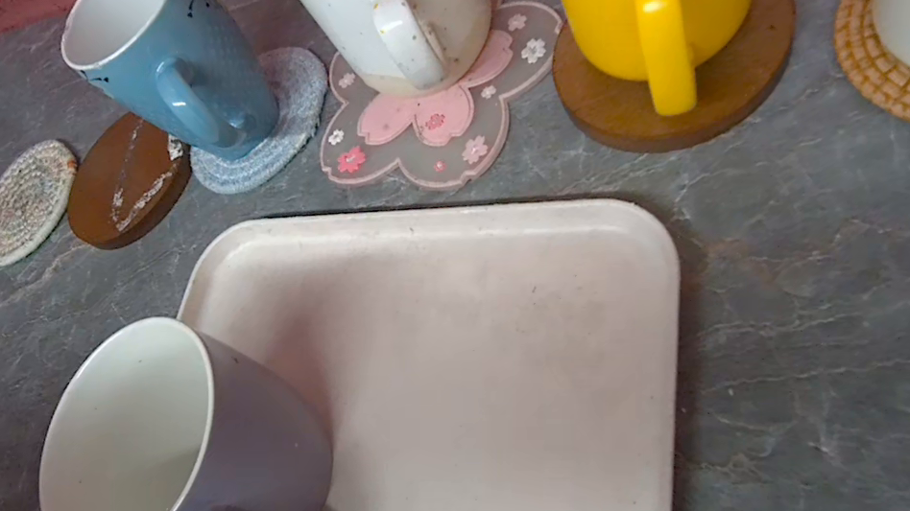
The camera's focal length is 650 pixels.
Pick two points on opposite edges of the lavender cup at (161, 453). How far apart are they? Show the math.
Real size ~ 11.6 cm
Edge pixels: (52, 415), (320, 510)
Size in the image = sqrt((320 - 52)**2 + (510 - 415)**2) = 284 px
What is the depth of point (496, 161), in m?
0.339
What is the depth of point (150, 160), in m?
0.451
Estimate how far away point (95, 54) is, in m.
0.359
